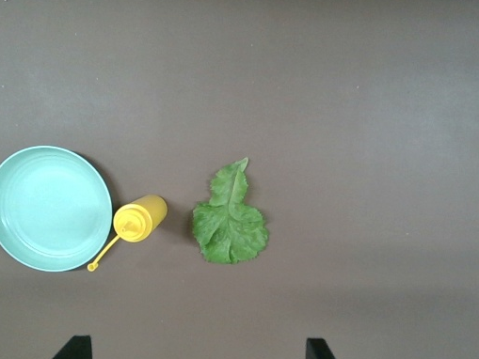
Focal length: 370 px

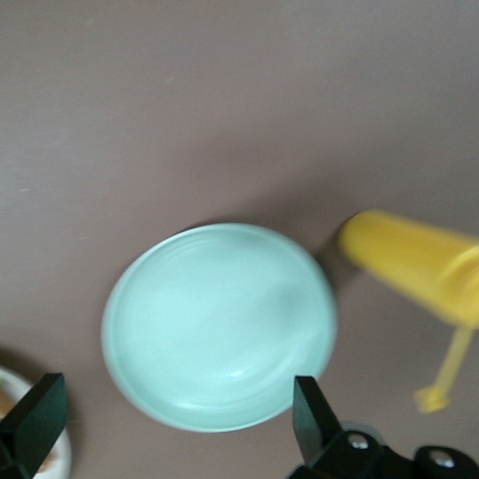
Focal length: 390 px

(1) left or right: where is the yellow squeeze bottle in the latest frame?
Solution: right
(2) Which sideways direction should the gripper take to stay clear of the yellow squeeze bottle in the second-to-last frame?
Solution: right
